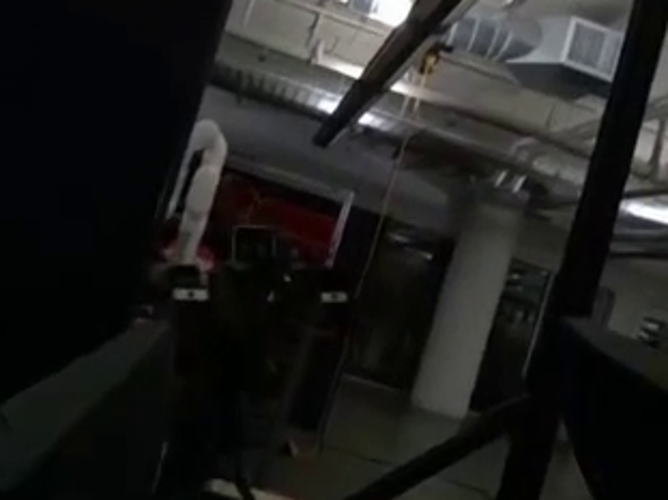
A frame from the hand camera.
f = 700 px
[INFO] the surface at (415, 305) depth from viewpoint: 517.6 cm
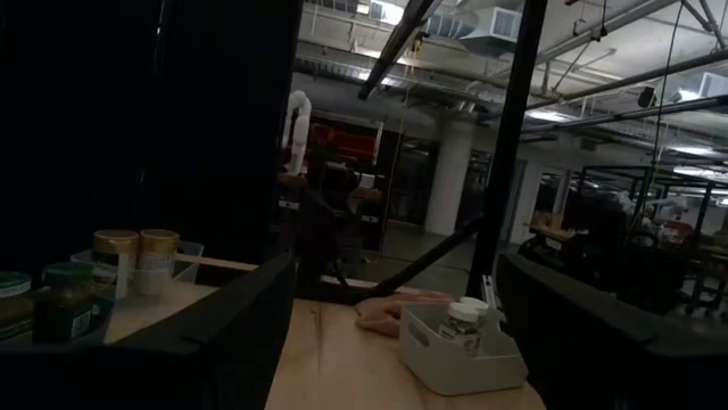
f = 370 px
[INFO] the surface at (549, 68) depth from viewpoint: 486.3 cm
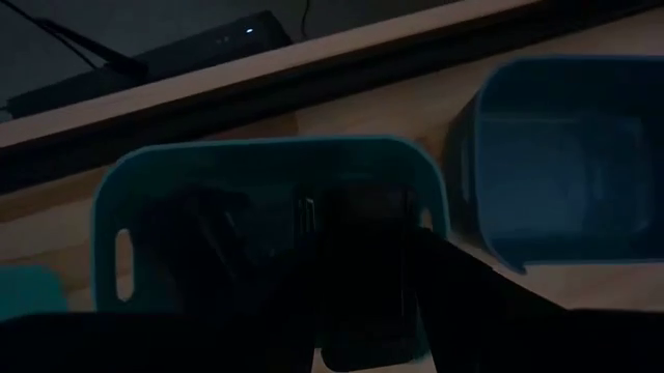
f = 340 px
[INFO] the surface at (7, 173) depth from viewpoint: 18.9 cm
